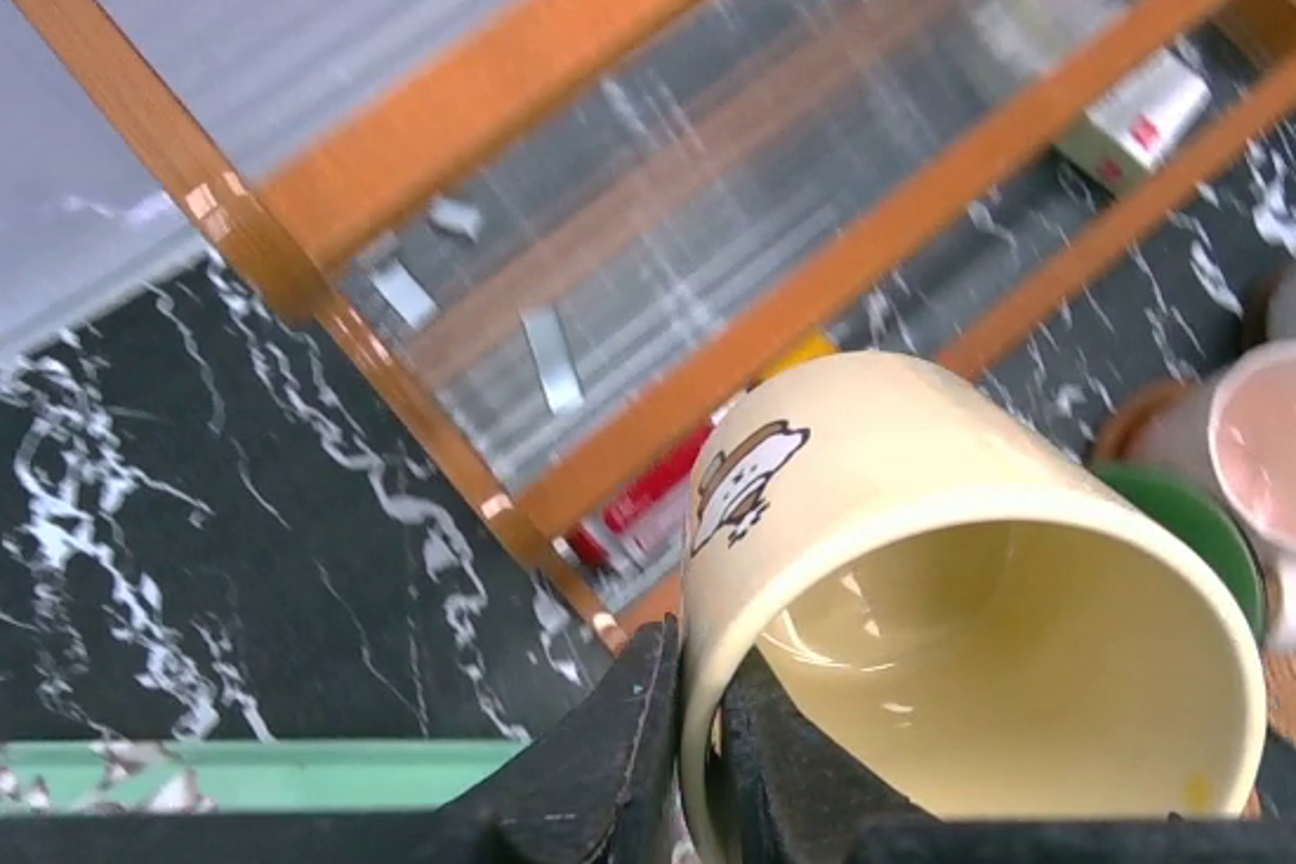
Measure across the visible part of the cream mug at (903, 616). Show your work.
Physical span ≈ 6.7 cm
Edge pixels: (683, 668), (1188, 549)
Span in pixels = √((1188 - 683)² + (668 - 549)²) = 519 px
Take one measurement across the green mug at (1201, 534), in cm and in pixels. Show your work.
Physical span ≈ 7.0 cm
Edge pixels: (1132, 464), (1267, 601)
Span in pixels = √((1267 - 1132)² + (601 - 464)²) = 192 px
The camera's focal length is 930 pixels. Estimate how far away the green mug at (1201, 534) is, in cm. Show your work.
Distance = focal length · physical span / span in pixels = 930 · 7.0 / 192 = 33.9 cm
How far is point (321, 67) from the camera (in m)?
0.180
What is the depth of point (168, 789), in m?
0.420
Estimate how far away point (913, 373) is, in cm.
17.9
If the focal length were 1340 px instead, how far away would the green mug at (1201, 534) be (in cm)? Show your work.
Distance = focal length · physical span / span in pixels = 1340 · 7.0 / 192 = 48.9 cm
